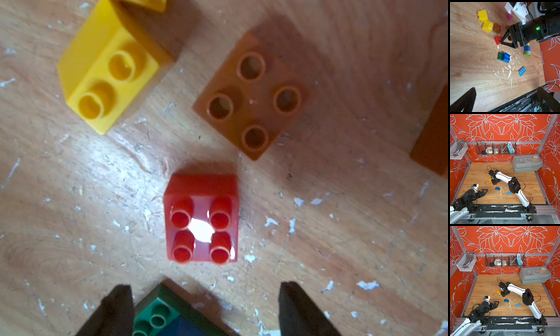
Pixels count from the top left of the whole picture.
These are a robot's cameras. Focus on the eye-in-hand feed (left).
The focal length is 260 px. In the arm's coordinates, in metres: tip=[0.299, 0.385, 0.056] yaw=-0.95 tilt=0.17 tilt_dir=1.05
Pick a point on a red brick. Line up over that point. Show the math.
Red brick: pixel (201, 218)
Where the gripper would land: (210, 262)
Offset right in the image ≈ -0.004 m
Offset up in the image ≈ 0.019 m
Image right, in the arm's axes = (cos(yaw), sin(yaw)) = (cos(-0.95), sin(-0.95)) = (0.582, -0.813)
Image up, in the arm's axes = (-sin(yaw), cos(yaw)) = (0.813, 0.582)
Move = offset right × image right + offset up × image up = -0.004 × (0.582, -0.813) + 0.019 × (0.813, 0.582) = (0.013, 0.014) m
New position = tip + move = (0.299, 0.385) + (0.013, 0.014) = (0.312, 0.399) m
Length of the move = √(0.013² + 0.014²) = 0.019 m
Lined up before the move (within 0.02 m)? 0.019 < 0.02, so yes
